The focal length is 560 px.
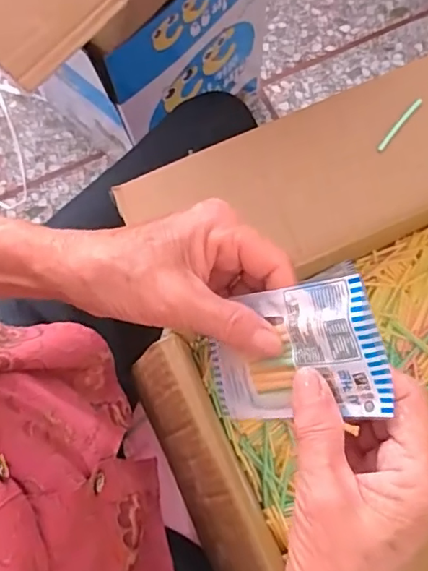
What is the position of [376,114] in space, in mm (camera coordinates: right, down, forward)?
(143, -150, 478)

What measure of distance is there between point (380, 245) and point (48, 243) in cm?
43.1

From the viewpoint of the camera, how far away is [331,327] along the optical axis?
0.253 m

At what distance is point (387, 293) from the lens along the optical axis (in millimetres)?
639

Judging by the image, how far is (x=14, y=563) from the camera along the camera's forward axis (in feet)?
0.860

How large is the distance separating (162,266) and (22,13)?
28.3cm

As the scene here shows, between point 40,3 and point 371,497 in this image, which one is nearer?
point 371,497

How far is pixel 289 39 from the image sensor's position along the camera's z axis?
1163mm

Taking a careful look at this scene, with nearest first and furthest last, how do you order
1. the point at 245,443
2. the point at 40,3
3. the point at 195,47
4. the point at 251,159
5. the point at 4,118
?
the point at 40,3
the point at 251,159
the point at 245,443
the point at 195,47
the point at 4,118

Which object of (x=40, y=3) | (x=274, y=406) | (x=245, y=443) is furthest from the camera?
(x=245, y=443)

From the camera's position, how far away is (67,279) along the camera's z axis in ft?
0.911

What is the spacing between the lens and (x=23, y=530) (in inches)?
11.00

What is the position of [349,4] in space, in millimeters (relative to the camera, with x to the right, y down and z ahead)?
(295, -610, 1166)

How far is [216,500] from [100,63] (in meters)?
0.487

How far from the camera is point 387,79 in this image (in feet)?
1.568

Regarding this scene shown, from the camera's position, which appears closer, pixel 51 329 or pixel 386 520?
pixel 386 520

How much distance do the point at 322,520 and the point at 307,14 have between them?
45.92 inches

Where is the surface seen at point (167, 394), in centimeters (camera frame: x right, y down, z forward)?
(-3.9, 9.1, 47.9)

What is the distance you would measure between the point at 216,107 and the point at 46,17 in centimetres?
21.9

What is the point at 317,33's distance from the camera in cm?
115.6

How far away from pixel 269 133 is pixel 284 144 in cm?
1.7

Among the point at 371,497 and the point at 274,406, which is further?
the point at 274,406

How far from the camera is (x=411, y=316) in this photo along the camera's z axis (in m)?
0.642
